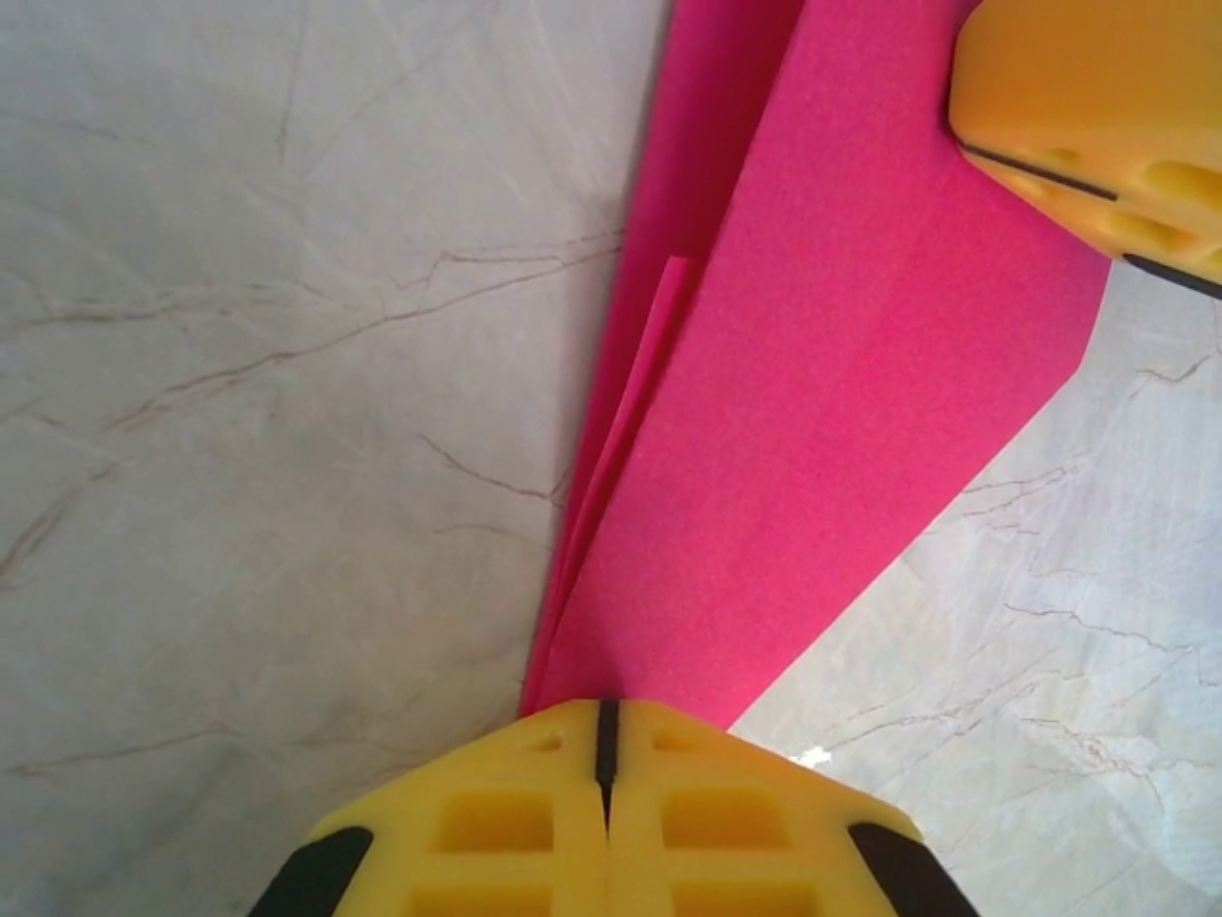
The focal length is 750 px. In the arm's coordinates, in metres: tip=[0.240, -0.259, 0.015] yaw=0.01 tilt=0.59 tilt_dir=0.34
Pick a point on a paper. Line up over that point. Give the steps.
Paper: pixel (884, 314)
Going straight down, the gripper lands at: (598, 736)
Error right in the image: about 0.044 m
Error up in the image: about 0.051 m
Image right, in the arm's axes = (cos(yaw), sin(yaw)) = (cos(0.01), sin(0.01)) = (1.000, 0.010)
Image up, in the arm's axes = (-sin(yaw), cos(yaw)) = (-0.010, 1.000)
Move = error right * image right + error up * image up = 0.044 * (1.000, 0.010) + 0.051 * (-0.010, 1.000) = (0.043, 0.051) m
New position = tip + move = (0.240, -0.259) + (0.043, 0.051) = (0.283, -0.208) m
Distance to move = sqrt(0.043^2 + 0.051^2) = 0.067 m
Lined up to begin with (within 0.02 m)? 0.067 >= 0.02, so no
